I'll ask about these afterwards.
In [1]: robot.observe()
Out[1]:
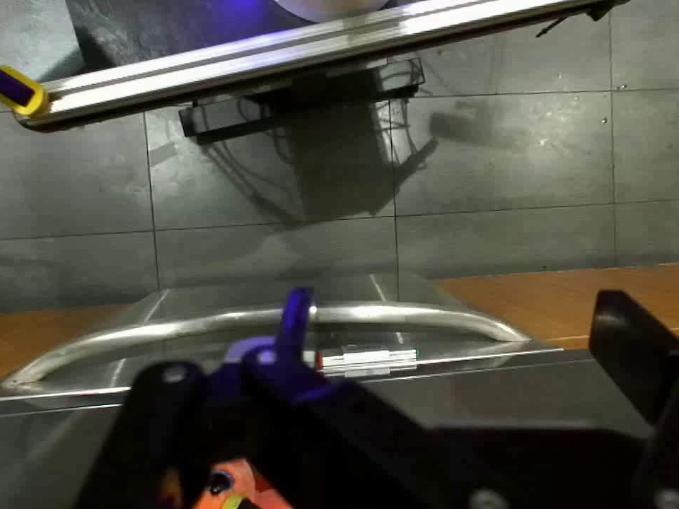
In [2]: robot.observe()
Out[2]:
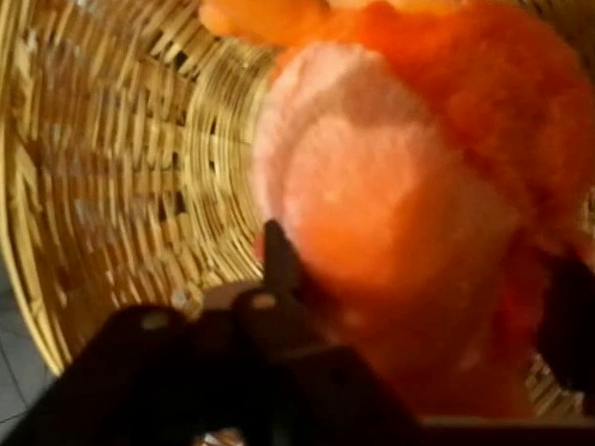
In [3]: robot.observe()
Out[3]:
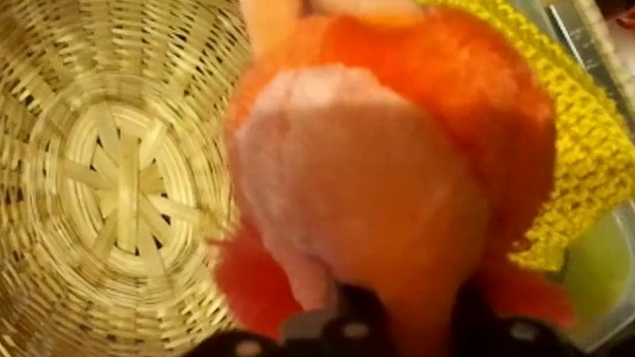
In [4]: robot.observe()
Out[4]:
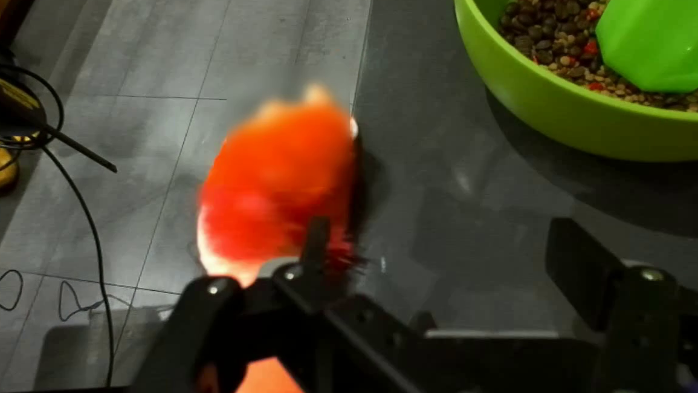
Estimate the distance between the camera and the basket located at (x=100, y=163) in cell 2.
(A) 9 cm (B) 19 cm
B
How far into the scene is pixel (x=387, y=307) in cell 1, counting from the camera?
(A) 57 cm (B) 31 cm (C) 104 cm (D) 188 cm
A
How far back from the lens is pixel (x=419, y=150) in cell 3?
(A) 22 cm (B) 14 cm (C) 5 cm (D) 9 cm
B
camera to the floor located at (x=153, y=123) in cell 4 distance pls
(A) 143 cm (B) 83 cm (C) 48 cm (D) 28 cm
A
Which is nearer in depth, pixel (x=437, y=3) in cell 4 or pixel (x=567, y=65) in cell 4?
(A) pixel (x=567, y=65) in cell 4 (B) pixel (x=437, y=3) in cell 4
A
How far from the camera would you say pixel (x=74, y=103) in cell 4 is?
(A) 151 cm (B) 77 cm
A
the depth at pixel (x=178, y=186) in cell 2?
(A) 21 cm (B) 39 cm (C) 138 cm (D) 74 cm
A
